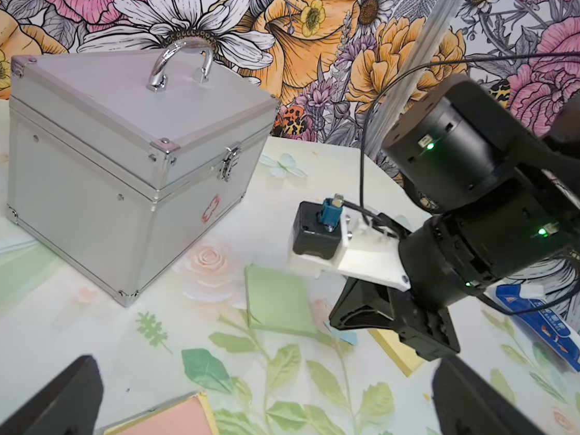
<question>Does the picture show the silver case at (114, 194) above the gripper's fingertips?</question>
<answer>Yes.</answer>
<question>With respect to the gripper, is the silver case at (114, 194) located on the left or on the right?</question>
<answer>Left.</answer>
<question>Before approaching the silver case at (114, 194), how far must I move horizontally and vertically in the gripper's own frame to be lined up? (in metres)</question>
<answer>Left 0.126 m, down 0.049 m.</answer>
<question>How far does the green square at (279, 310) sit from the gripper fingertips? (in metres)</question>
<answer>0.307 m.</answer>
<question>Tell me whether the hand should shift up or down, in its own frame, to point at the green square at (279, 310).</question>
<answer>Down.</answer>
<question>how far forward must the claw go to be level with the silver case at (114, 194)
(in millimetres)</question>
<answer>183 mm.</answer>
